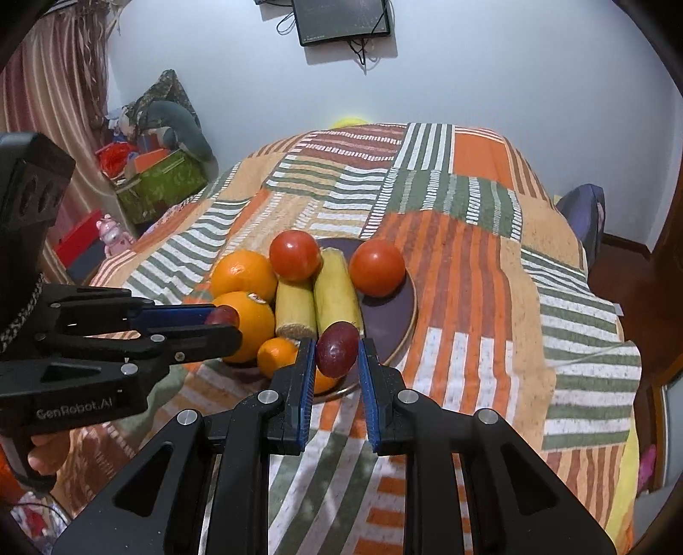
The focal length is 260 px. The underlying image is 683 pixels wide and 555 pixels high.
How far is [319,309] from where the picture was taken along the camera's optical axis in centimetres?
21.9

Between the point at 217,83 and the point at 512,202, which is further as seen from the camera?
the point at 217,83

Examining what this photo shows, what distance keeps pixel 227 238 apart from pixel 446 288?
299mm

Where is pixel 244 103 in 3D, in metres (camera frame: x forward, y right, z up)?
(1.112, -0.475, 0.961)

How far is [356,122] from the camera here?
108.0 centimetres

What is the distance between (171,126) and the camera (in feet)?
3.631

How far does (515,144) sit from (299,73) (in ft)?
3.513

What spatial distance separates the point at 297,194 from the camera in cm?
40.2

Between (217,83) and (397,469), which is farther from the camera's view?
(217,83)

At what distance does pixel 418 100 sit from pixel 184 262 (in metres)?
1.138

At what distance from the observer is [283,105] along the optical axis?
1.094 meters

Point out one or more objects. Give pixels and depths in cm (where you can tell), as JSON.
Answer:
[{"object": "screen", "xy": [341, 18]}, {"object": "small orange", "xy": [278, 356], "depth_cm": 19.0}, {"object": "dark plate", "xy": [396, 308], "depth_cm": 22.3}]

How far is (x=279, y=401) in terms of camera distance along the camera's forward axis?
0.249 ft

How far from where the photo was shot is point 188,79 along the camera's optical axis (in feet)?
3.338

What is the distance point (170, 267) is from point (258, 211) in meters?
0.166

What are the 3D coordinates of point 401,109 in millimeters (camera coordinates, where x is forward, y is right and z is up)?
(979, 307, 787)

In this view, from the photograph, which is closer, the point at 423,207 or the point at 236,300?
the point at 236,300

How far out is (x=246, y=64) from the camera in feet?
3.085
